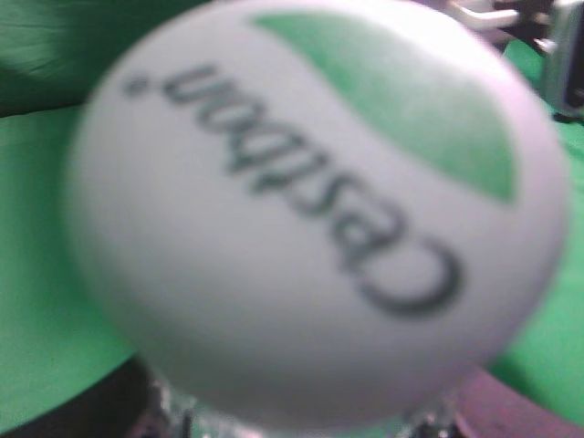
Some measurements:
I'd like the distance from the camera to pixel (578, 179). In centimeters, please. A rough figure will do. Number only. 65
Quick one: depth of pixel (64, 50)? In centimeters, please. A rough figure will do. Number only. 60
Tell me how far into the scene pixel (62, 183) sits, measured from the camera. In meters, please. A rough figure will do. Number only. 0.54
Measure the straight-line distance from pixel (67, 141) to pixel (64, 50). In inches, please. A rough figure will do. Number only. 5
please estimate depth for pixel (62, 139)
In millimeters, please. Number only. 592
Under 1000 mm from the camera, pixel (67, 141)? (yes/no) yes
